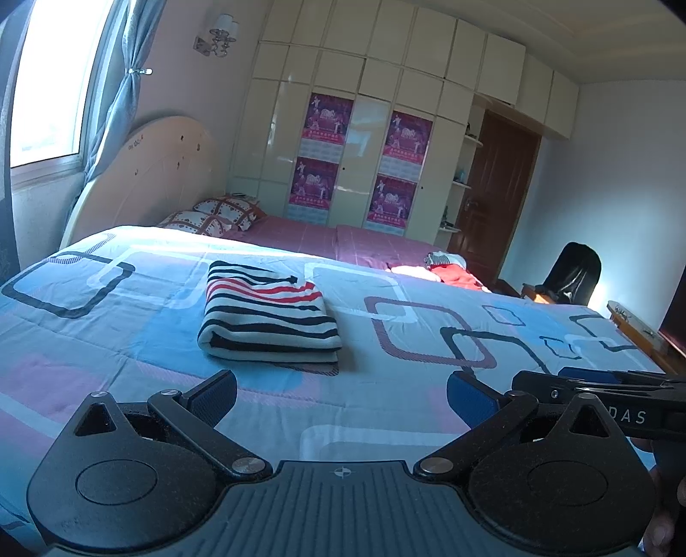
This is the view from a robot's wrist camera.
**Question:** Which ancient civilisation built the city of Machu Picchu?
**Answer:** Machu Picchu was built by the Inca civilisation.

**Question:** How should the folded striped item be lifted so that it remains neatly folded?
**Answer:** Grasp all of its layers together with a gentle, firm grip and lift it slowly while keeping it level.

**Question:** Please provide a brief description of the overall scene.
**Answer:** The photo shows a bright bedroom viewed from behind a dark gripper, with a large bed in the foreground and a folded textile resting on it. Pale cabinets bearing posters cover the far wall, and a window with curtains is on the left. A door and a dark chair are visible towards the right.

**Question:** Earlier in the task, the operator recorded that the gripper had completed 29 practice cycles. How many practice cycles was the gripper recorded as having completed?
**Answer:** The gripper was recorded as having completed 29 practice cycles.

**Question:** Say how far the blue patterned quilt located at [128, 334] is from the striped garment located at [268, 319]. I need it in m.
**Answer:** The 3D distance between the blue patterned quilt located at [128, 334] and the striped garment located at [268, 319] comes to 0.236 metres.

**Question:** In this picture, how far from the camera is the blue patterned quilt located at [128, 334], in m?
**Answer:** The camera sees the blue patterned quilt located at [128, 334] at a depth of 0.423 metres.

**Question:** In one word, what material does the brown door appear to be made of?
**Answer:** Wood

